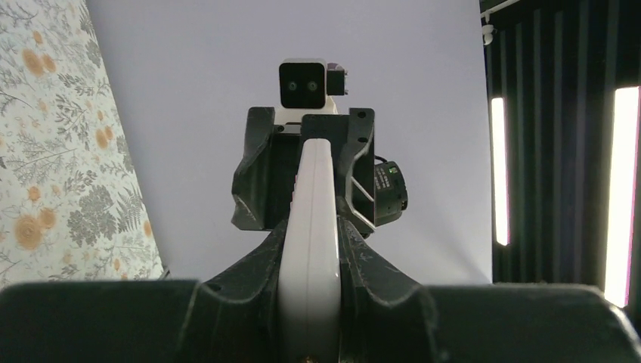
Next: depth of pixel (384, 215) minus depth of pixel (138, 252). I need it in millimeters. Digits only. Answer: -364
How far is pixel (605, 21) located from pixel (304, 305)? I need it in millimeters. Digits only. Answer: 2186
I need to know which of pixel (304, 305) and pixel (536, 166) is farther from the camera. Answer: pixel (536, 166)
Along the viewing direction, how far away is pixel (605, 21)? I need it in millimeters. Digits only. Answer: 1562
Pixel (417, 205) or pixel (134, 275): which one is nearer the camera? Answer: pixel (134, 275)
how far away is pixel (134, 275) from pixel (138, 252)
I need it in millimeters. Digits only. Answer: 56
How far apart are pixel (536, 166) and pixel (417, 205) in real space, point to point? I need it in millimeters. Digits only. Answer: 1712
